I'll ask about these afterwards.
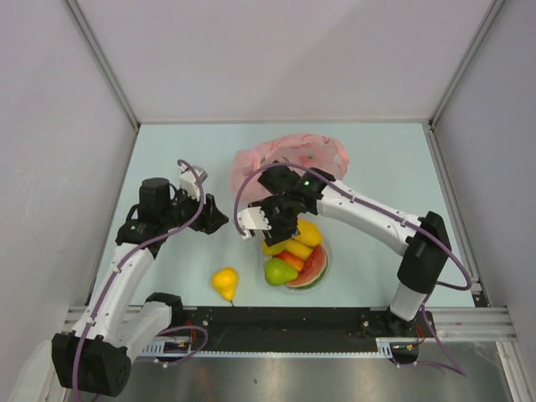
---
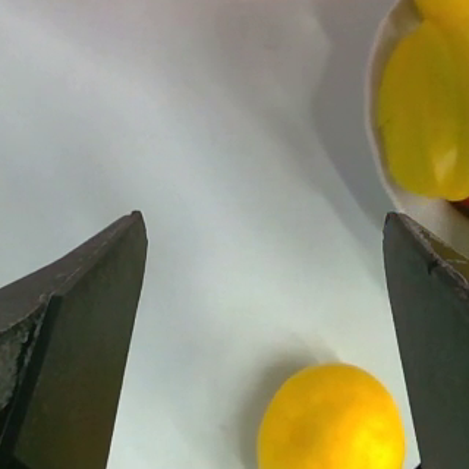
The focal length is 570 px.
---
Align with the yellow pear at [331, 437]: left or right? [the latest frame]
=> right
